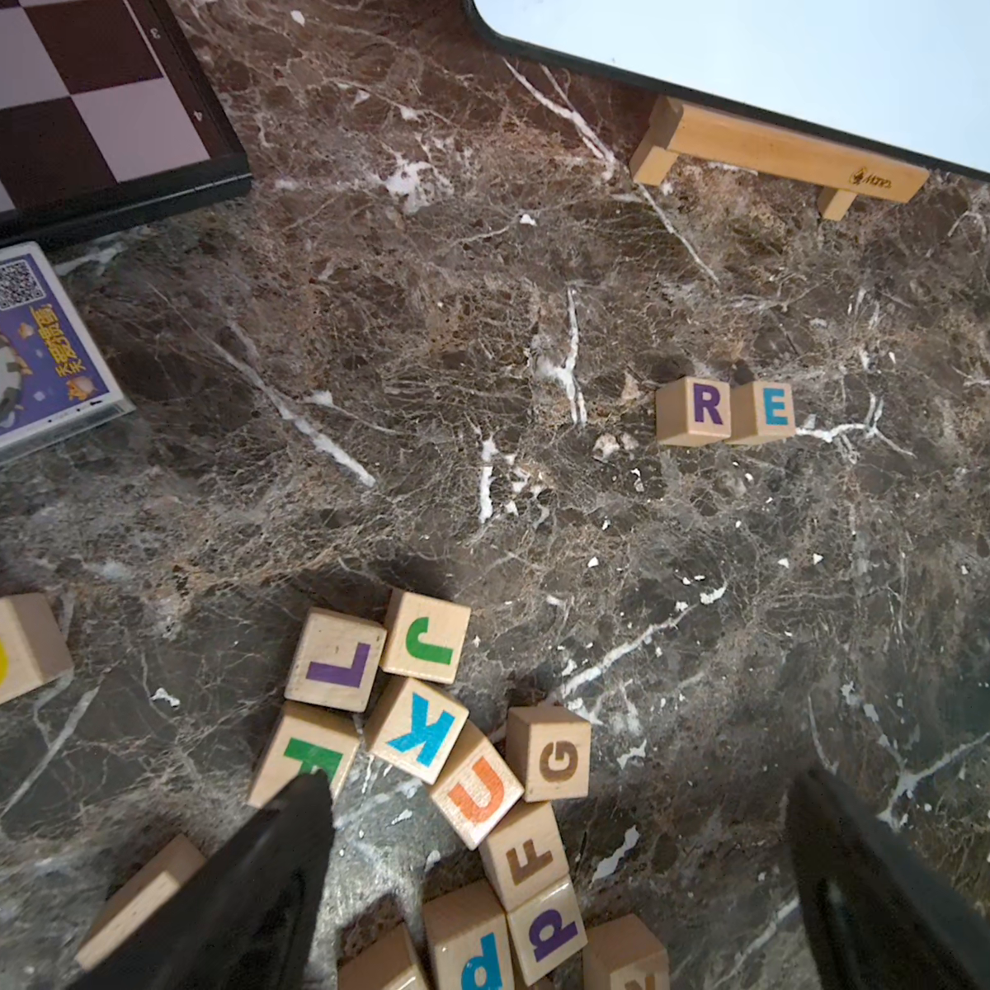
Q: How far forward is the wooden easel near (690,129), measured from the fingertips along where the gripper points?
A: Around 26.5 centimetres forward.
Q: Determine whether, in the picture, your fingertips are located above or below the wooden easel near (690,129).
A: The fingertips appear below the wooden easel near (690,129) in the picture.
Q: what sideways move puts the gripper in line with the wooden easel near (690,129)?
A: Should be 7.0 centimetres to the right.
